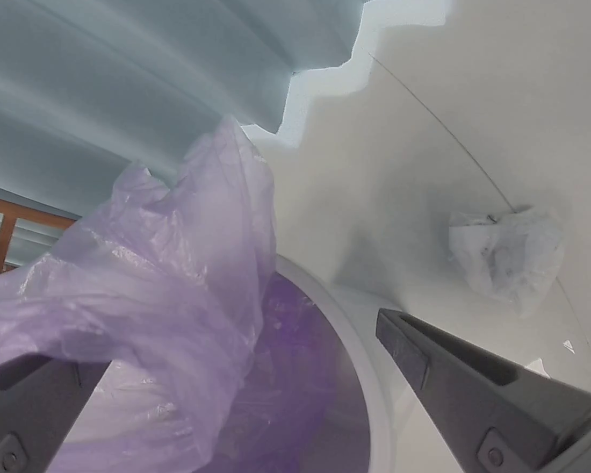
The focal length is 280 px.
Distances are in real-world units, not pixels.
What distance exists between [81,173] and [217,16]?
39.8 cm

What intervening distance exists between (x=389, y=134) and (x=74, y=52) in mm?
506

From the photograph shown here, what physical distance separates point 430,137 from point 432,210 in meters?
0.102

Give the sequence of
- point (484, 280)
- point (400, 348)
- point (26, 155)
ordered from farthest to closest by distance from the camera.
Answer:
point (26, 155)
point (484, 280)
point (400, 348)

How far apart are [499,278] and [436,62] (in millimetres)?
311

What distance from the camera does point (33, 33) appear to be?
22.3 centimetres

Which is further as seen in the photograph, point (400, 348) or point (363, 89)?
point (363, 89)

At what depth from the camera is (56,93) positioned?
0.290 m

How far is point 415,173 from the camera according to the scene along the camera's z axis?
36.5cm

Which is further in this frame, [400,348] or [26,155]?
[26,155]

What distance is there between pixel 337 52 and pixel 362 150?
0.185 metres

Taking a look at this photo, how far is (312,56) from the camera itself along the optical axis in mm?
442

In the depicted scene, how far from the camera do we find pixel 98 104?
34.4 centimetres

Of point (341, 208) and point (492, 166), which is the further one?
point (341, 208)

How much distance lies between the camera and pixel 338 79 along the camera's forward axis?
457 mm

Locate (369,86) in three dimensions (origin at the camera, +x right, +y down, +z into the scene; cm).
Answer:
(13.0, -24.4, 42.0)

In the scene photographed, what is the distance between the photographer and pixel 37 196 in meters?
0.383

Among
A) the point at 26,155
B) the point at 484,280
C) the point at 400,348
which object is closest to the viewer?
the point at 400,348

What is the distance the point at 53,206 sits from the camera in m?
0.413

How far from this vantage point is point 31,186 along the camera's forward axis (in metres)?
0.369

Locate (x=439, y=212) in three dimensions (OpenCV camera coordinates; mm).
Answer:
(184, -25, 340)

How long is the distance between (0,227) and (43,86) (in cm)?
30.0

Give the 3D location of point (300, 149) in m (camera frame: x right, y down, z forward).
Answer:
(0.010, -0.155, 0.485)
